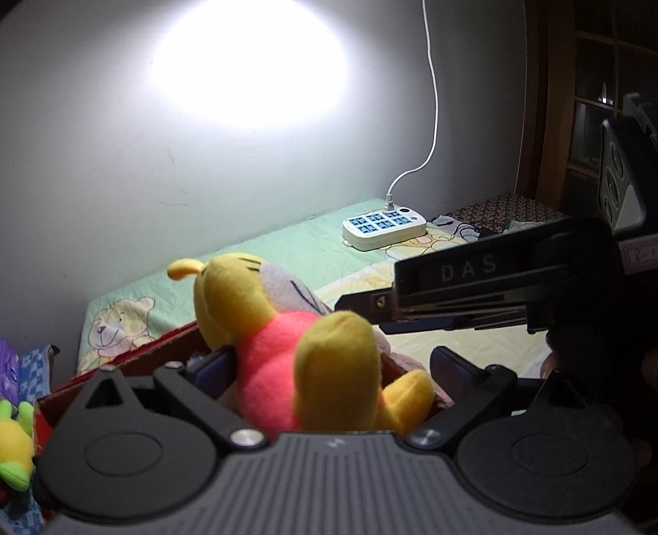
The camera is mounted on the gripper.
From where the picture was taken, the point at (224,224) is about 0.62 m away.
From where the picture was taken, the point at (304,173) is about 0.67 m away.
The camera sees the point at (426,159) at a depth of 0.88 m.
